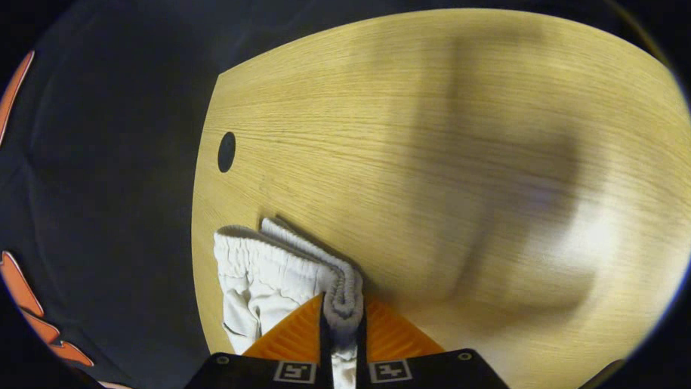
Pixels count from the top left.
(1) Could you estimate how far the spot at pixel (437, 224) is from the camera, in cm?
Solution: roughly 11.6 centimeters
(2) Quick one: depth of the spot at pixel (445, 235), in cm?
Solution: roughly 11.4 centimeters
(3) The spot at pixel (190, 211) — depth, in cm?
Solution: roughly 37.0 centimeters
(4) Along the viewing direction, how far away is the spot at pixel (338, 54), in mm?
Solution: roughly 165 millimeters
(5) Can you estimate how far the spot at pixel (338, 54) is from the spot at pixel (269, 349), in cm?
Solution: roughly 22.2 centimeters
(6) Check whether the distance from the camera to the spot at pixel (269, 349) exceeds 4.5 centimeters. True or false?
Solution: true
